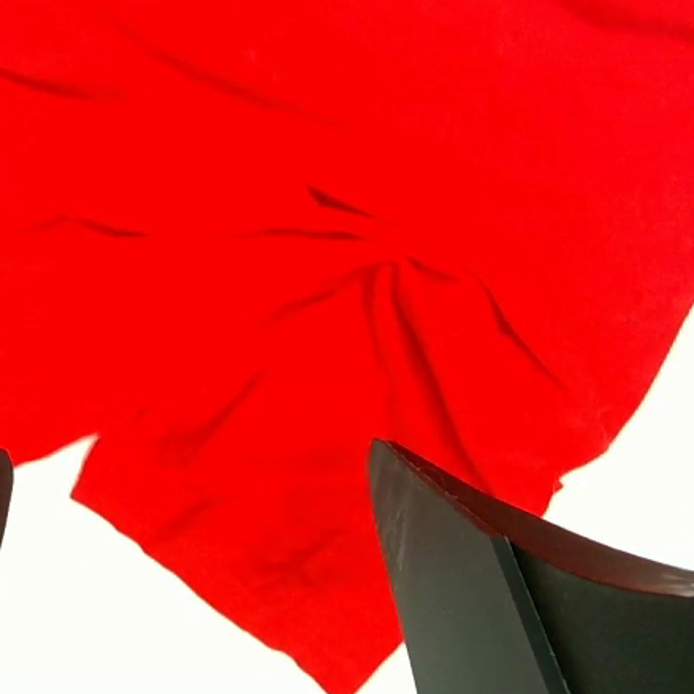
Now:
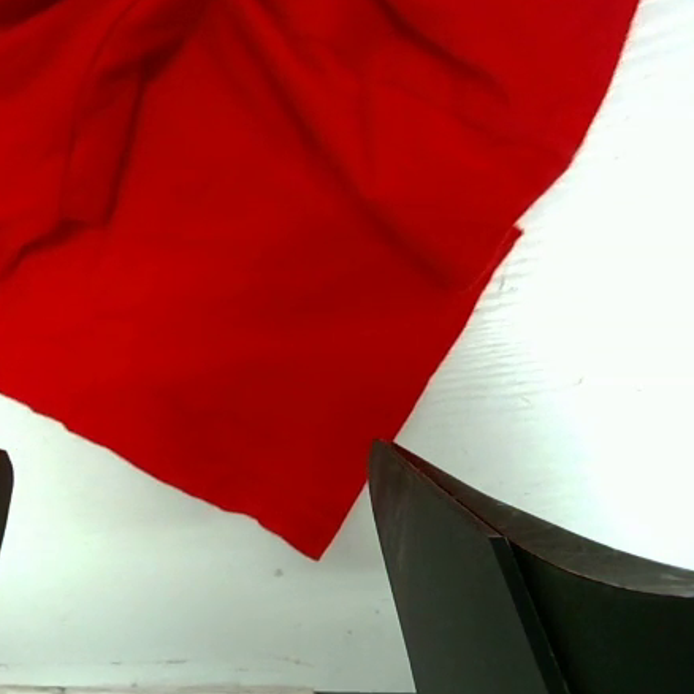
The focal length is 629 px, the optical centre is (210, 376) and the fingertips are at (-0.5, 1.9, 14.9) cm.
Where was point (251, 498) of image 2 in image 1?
[293, 638]
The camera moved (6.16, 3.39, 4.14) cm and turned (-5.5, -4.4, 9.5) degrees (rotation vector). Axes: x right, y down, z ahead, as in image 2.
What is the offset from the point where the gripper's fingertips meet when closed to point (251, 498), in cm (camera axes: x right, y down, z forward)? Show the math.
In image 1: (293, 638)
Lens distortion: small
With the camera's turn undone = (293, 638) rotated by (5.5, 4.4, -9.5) degrees = (376, 553)
Disparity in x = 376 - 251 = 125 px
Pixels from centre = 376 - 210 = 166 px
Depth = (focal length * move right - pixels from centre * move ahead) / disparity = (629 * 6.16 - 166 * 4.14) / 125 = (3874.64 - 687.24) / 125 = 3187.4 / 125 = 25.5 cm
Right of the camera = (x - centre x) * depth / focal length = (251 - 210) * 25.5 / 629 = 1.7 cm
Down from the camera = (y - centre y) * depth / focal length = (498 - 376) * 25.5 / 629 = 4.9 cm
From the fingertips = (right, down, depth) - fingertips = (1.7, 4.9, 25.5) - (-0.5, 1.9, 14.9) = (2.2, 3.0, 10.6) cm
Between the fingers? no
